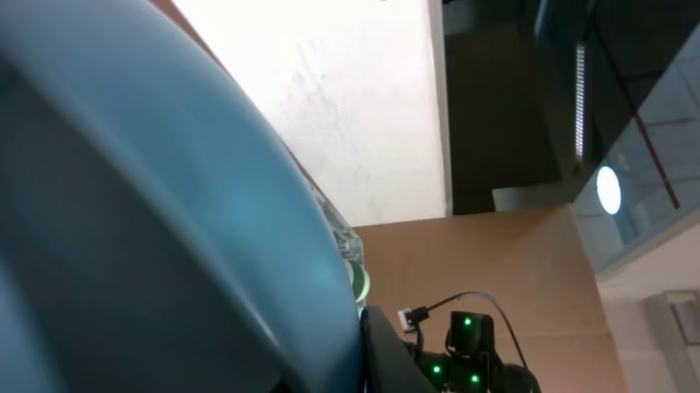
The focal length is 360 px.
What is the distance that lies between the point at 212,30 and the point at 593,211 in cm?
289.6

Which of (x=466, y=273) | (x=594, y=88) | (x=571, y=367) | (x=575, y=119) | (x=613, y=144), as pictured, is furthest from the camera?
(x=466, y=273)

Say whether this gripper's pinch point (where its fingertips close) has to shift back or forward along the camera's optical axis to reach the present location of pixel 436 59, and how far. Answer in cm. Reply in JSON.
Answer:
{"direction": "forward", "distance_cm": 53.2}

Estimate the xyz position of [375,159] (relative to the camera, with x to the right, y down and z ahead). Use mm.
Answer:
(55, -95, 908)

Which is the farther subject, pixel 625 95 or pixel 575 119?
pixel 575 119

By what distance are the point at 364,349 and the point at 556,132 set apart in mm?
928

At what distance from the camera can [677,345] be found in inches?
94.01

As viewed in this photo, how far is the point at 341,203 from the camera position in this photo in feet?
3.717

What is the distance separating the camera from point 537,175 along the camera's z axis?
1.018 m

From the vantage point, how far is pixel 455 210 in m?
1.198

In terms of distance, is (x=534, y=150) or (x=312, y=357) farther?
(x=534, y=150)

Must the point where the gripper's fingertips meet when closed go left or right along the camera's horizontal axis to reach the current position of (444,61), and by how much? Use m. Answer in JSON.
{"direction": "right", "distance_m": 0.163}

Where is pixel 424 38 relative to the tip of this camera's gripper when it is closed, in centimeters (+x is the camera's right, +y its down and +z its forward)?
(11.9, -29.8, 49.3)

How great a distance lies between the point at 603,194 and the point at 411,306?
228.6 cm

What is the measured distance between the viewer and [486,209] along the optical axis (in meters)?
1.200

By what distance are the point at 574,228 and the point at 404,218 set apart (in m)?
0.543

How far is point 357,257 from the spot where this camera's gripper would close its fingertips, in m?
0.965

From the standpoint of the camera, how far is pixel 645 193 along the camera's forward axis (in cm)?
247.4

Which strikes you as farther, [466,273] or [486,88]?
[466,273]

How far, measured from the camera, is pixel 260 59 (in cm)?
60.8

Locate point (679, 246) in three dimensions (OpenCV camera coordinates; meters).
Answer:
(1.809, 0.272, 1.953)

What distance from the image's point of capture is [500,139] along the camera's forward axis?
85.6cm

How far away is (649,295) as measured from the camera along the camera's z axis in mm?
2530

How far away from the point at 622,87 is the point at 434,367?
0.677 metres

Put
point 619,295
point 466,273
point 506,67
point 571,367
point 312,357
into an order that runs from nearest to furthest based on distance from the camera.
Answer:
point 312,357
point 506,67
point 571,367
point 466,273
point 619,295

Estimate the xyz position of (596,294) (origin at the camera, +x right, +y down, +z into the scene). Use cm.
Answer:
(70.6, 28.3, 102.4)

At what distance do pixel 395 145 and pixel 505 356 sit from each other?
27.78 inches
